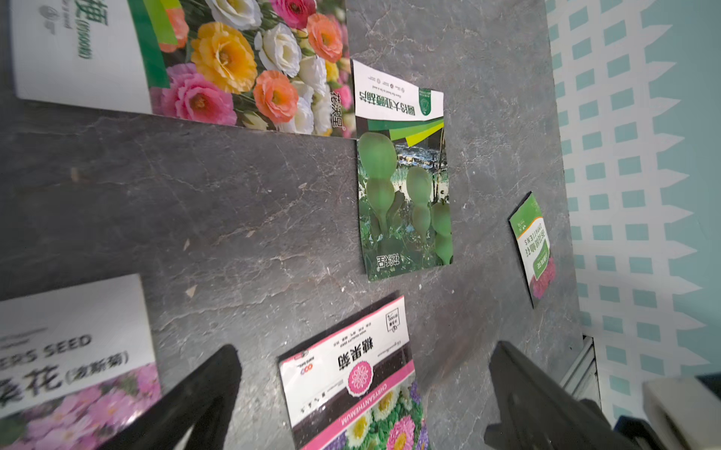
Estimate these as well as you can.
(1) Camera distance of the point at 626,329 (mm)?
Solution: The camera is 515 millimetres from the point at 626,329.
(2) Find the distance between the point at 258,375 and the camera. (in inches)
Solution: It's roughly 6.1 inches from the lens.
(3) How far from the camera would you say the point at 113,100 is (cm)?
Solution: Approximately 12.5 centimetres.
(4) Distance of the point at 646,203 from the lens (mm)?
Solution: Estimated at 476 millimetres.
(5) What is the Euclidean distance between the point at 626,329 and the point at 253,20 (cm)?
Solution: I get 78.1 centimetres.
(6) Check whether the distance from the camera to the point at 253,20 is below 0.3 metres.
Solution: yes
